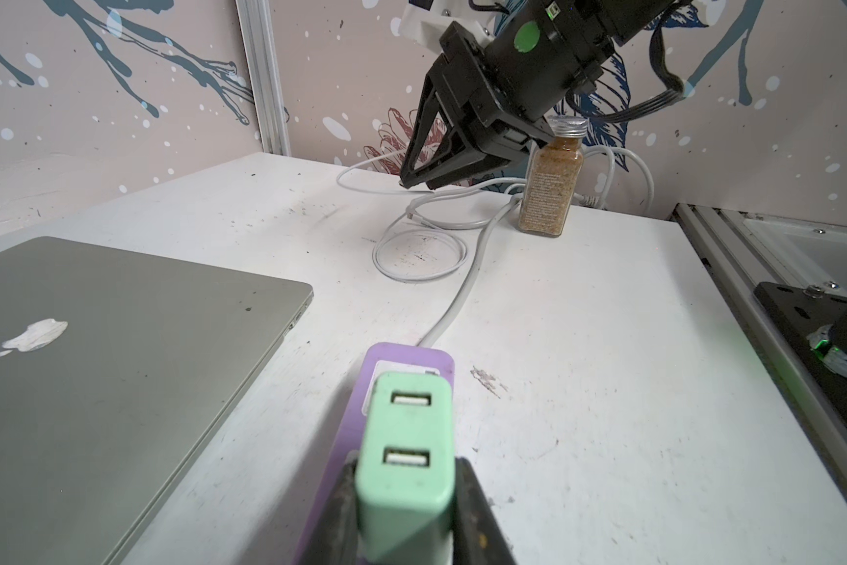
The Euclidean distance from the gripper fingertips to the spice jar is 340 mm.
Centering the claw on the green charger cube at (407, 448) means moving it 3 mm right and 12 mm up.
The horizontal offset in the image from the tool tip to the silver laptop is 166 mm left.
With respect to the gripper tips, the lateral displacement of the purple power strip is 5 mm left.
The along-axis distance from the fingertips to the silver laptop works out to 57 mm.
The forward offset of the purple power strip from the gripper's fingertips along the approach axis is 78 mm.
